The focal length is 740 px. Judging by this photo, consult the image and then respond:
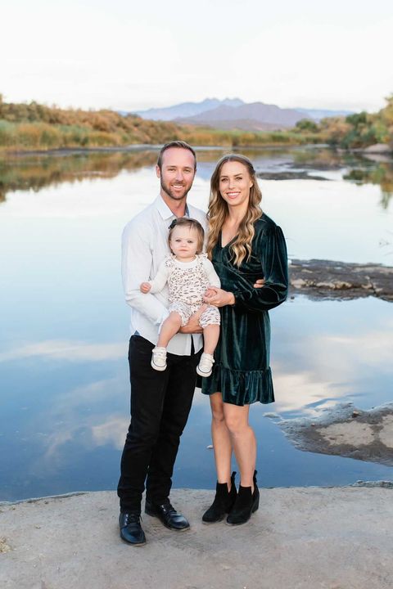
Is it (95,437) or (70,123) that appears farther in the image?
(70,123)

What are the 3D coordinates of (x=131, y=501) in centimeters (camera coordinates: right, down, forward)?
(-28, 90, 322)

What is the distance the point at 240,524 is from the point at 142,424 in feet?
2.15

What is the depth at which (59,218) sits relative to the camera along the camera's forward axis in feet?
45.3

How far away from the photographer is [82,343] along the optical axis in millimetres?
6422

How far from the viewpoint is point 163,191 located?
10.3 feet

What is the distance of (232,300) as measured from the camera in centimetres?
313

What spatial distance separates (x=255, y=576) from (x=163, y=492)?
0.68m

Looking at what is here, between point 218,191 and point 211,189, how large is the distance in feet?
0.15

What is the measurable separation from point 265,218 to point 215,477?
1.65m

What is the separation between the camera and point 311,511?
3408 mm

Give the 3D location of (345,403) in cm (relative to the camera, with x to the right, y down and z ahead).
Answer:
(104, 76, 513)

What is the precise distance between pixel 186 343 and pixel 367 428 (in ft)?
6.55

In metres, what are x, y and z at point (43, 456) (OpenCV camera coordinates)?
(-0.91, 0.96, 4.38)

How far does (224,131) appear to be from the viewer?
49.7 metres

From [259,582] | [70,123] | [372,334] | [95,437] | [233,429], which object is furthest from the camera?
[70,123]

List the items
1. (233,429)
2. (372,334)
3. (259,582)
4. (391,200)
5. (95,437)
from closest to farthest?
(259,582) → (233,429) → (95,437) → (372,334) → (391,200)

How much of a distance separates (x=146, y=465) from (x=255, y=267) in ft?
3.25

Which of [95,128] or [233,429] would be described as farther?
[95,128]

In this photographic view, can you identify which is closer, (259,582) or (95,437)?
(259,582)

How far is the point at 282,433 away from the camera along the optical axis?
184 inches

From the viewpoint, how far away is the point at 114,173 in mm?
24078

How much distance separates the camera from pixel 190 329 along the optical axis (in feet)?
10.0
